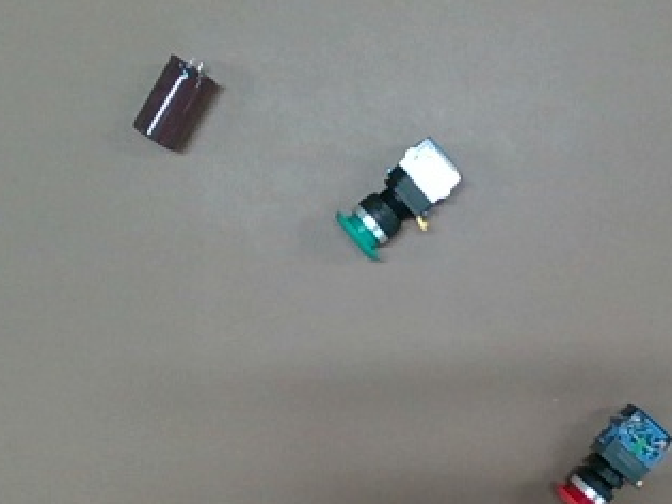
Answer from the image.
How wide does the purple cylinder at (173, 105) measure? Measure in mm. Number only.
31
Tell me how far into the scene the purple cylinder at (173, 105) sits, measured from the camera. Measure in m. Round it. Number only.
0.50
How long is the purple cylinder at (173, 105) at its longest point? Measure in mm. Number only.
53
